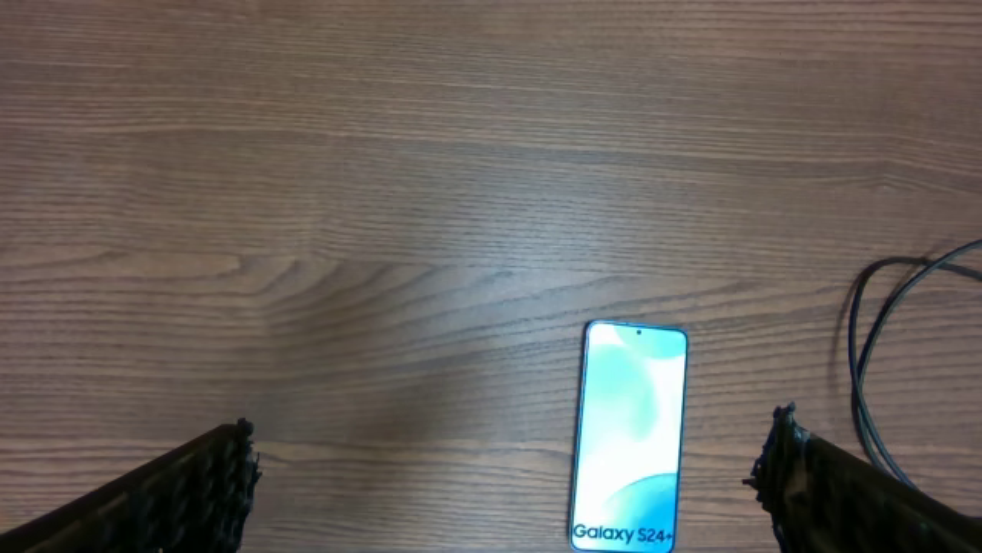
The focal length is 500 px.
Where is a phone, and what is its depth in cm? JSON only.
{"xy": [635, 354], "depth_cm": 35.1}
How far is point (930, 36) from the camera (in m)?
0.407
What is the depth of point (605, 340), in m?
0.350
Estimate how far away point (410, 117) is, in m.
0.358
